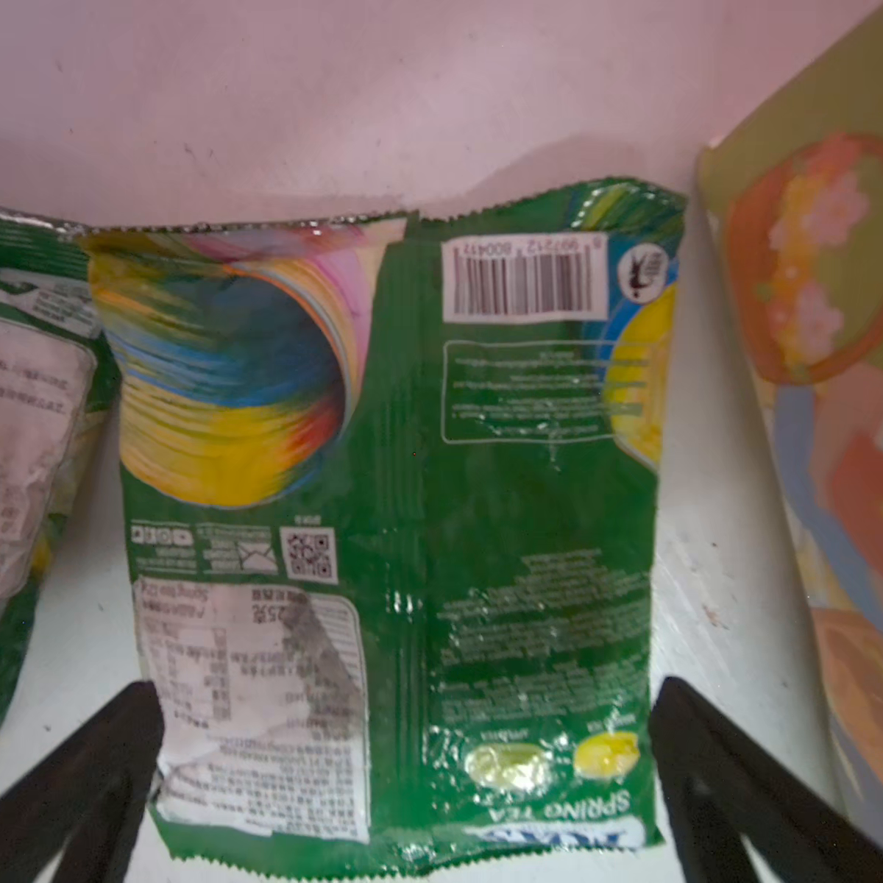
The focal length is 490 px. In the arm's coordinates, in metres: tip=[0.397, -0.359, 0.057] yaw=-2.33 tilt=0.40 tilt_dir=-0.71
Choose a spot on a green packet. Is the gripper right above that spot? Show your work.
Green packet: at (394, 388)
Spot straight below the gripper: (394, 686)
Gap right in the picture ≈ 0.001 m
Gap up in the picture ≈ 0.059 m
Picture right, in the arm's axes = (cos(yaw), sin(yaw)) = (cos(-2.33), sin(-2.33)) = (-0.688, -0.725)
Picture up, in the arm's axes = (-sin(yaw), cos(yaw)) = (0.725, -0.688)
Move = gap right × picture right + gap up × picture up = 0.001 × (-0.688, -0.725) + 0.059 × (0.725, -0.688) = (0.042, -0.041) m
New position = tip + move = (0.397, -0.359) + (0.042, -0.041) = (0.439, -0.400) m
Distance to move = √(0.042² + (-0.041)²) = 0.059 m
Lined up (within 0.02 m)? 0.059 ≥ 0.02, so no
